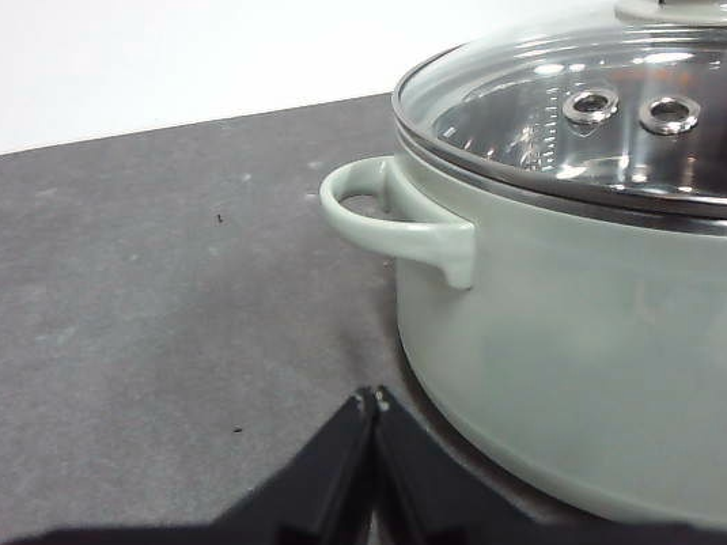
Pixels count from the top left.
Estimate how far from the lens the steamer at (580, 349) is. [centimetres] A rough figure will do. 19
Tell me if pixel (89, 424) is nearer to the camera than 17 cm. no
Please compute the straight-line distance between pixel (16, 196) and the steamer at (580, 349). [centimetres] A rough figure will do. 57
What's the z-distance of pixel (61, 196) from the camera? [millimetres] 584
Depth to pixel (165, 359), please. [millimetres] 358
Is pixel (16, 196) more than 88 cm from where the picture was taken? no
